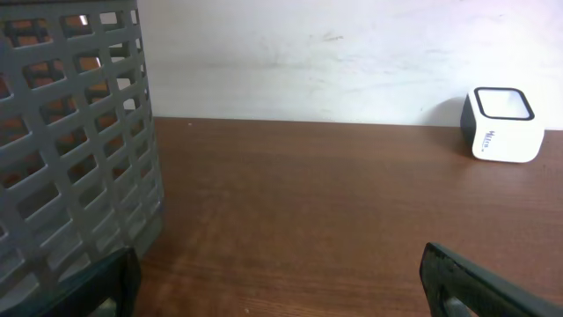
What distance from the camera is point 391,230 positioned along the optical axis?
1.116 feet

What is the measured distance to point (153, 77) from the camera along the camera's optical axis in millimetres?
671

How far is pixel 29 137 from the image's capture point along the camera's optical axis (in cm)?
16.5

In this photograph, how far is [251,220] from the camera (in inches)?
14.44

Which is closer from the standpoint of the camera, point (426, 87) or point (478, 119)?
point (478, 119)

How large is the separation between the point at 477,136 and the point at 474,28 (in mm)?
196

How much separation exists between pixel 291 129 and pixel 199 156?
7.73 inches

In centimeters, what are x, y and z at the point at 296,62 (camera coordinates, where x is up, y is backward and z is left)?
(19.9, -58.6, -2.7)

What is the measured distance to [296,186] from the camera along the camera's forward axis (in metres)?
0.426

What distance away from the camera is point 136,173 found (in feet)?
0.891

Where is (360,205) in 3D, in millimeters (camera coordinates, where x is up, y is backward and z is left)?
(-62, -381, -103)

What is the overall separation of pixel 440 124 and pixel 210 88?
0.503 m

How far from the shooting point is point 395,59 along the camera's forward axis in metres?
0.543

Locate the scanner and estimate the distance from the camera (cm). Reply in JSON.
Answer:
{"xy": [501, 128], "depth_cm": 43.5}

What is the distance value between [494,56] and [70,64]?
24.49 inches

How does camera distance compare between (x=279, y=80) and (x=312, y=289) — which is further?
(x=279, y=80)

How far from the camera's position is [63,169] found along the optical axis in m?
0.187

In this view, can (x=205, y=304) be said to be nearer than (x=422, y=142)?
Yes
